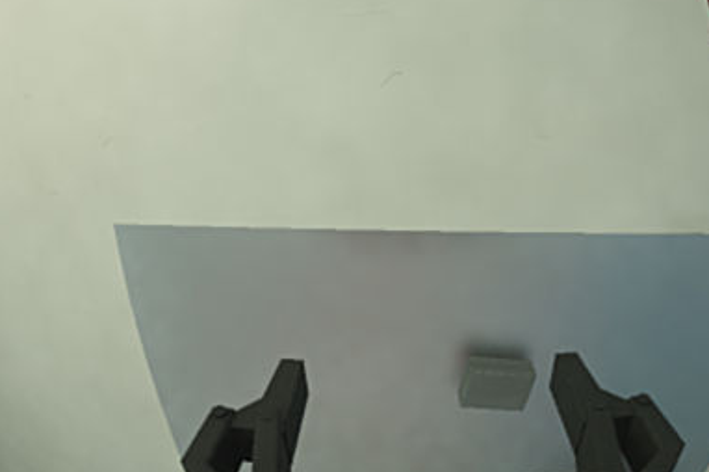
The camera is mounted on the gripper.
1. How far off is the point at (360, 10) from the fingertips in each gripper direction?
left by 2.9 cm / up by 12.3 cm / forward by 10.3 cm
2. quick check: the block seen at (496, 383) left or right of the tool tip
right
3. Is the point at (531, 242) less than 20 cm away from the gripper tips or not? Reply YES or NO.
YES
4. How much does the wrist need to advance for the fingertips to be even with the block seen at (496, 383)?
8.2 cm
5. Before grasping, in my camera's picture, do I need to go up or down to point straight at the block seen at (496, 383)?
down
